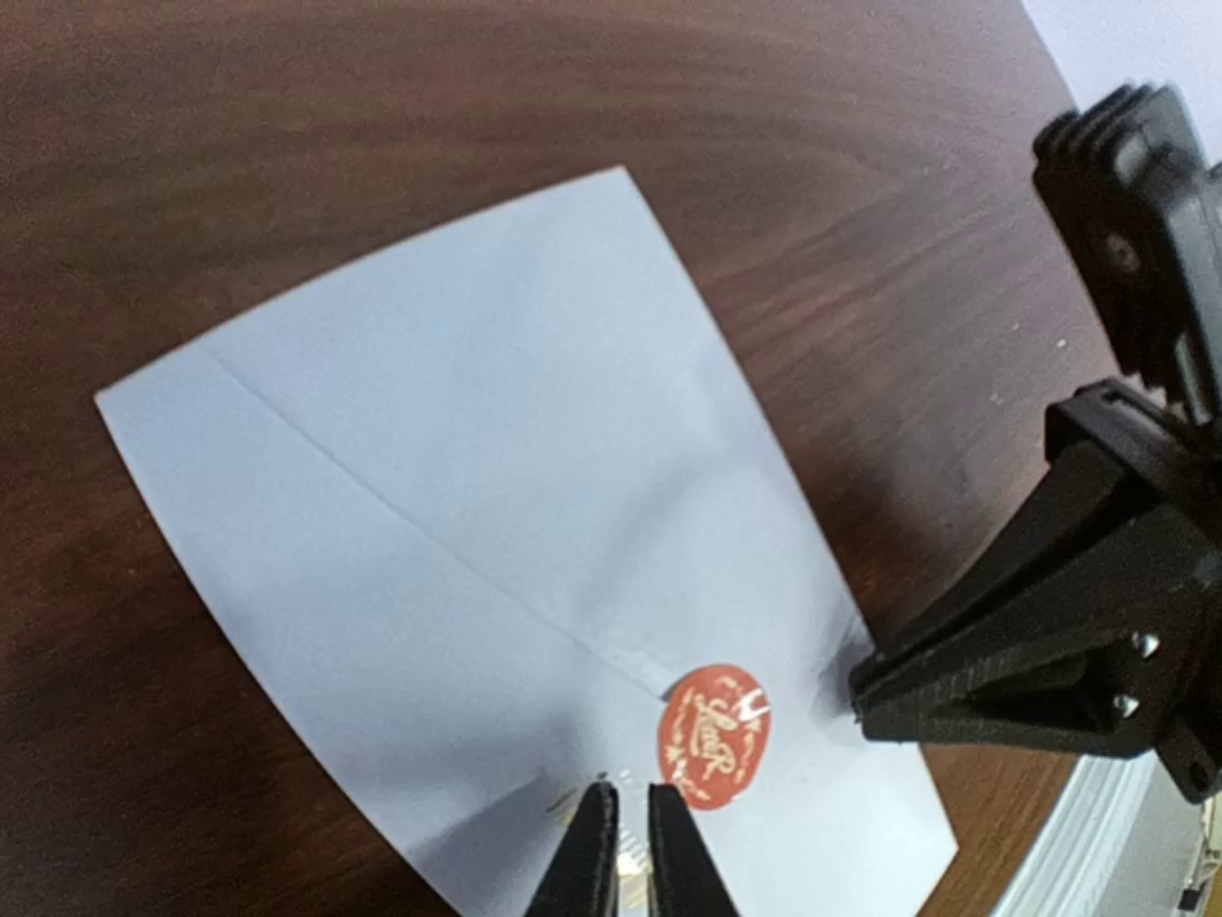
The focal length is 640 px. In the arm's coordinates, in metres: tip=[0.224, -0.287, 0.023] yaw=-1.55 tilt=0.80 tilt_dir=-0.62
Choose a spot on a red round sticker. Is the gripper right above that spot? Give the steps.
Red round sticker: pixel (715, 726)
Going straight down, the gripper lands at: (584, 786)
Offset right in the image ≈ 0.029 m
Offset up in the image ≈ 0.008 m
Image right, in the arm's axes = (cos(yaw), sin(yaw)) = (cos(-1.55), sin(-1.55)) = (0.021, -1.000)
Image up, in the arm's axes = (-sin(yaw), cos(yaw)) = (1.000, 0.021)
Move = offset right × image right + offset up × image up = 0.029 × (0.021, -1.000) + 0.008 × (1.000, 0.021) = (0.009, -0.029) m
Target = tip + move = (0.224, -0.287) + (0.009, -0.029) = (0.233, -0.316) m
Distance to move = √(0.009² + (-0.029)²) = 0.030 m
Lined up (within 0.02 m)? 0.030 ≥ 0.02, so no
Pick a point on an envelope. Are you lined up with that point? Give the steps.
Envelope: pixel (472, 491)
Going straight down, the gripper lands at: (584, 786)
Offset right in the image ≈ -0.022 m
Offset up in the image ≈ 0.051 m
Image right, in the arm's axes = (cos(yaw), sin(yaw)) = (cos(-1.55), sin(-1.55)) = (0.021, -1.000)
Image up, in the arm's axes = (-sin(yaw), cos(yaw)) = (1.000, 0.021)
Move = offset right × image right + offset up × image up = -0.022 × (0.021, -1.000) + 0.051 × (1.000, 0.021) = (0.051, 0.023) m
Target = tip + move = (0.224, -0.287) + (0.051, 0.023) = (0.275, -0.264) m
Distance to move = √(0.051² + 0.023²) = 0.056 m
Lined up (within 0.02 m)? 0.056 ≥ 0.02, so no
